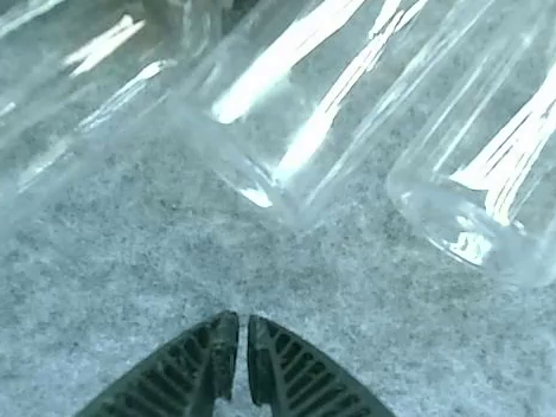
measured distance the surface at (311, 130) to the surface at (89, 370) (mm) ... 82
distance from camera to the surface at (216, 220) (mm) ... 138
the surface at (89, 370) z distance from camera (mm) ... 130
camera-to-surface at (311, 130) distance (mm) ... 142
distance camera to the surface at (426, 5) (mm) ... 149
